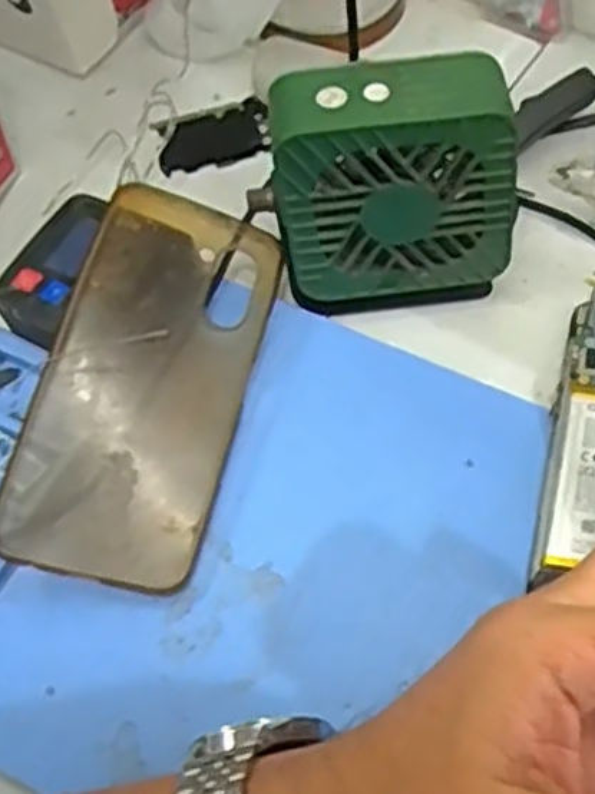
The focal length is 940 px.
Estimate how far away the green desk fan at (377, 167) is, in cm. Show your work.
Endpoints: (392, 61), (392, 308)
Real size ≈ 10.5 cm
Size in pixels = 308 - 61 = 247 px
Depth = focal length * real size / size in pixels = 940 * 10.5 / 247 = 40.0 cm
